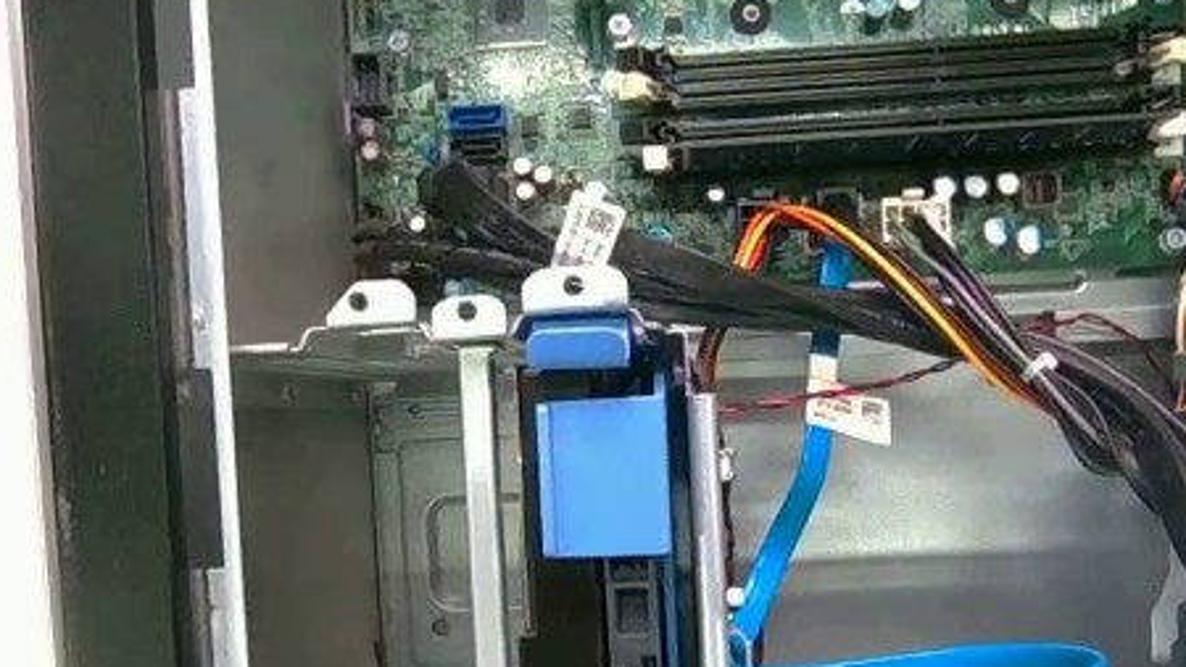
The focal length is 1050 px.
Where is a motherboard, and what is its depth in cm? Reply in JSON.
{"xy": [712, 6], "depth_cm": 30.9}
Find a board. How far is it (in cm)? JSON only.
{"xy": [473, 11], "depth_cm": 31.2}
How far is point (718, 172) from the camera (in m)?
0.306
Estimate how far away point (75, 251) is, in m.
0.161
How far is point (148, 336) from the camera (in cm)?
16.1
